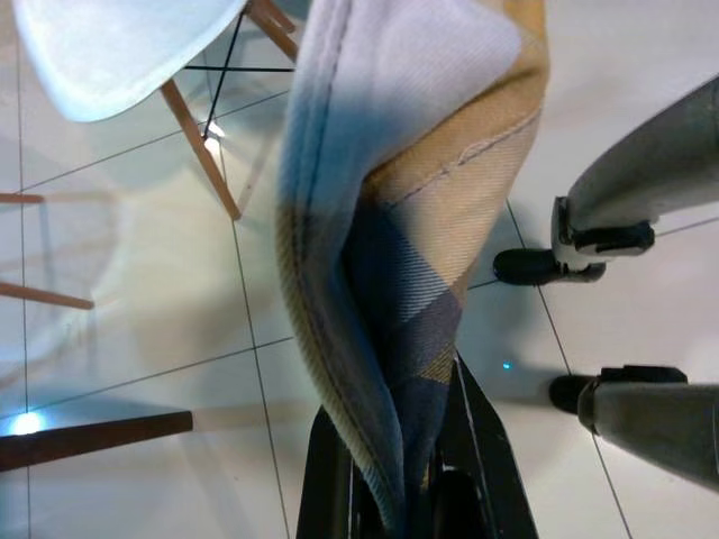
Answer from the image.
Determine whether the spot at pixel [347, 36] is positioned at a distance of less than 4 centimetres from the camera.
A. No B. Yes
A.

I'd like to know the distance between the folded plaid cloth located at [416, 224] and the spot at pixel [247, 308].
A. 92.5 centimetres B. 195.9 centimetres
A.

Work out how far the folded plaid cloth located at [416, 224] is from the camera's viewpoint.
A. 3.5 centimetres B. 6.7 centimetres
B.

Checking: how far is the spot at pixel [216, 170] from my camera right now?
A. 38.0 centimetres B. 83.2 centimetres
B.

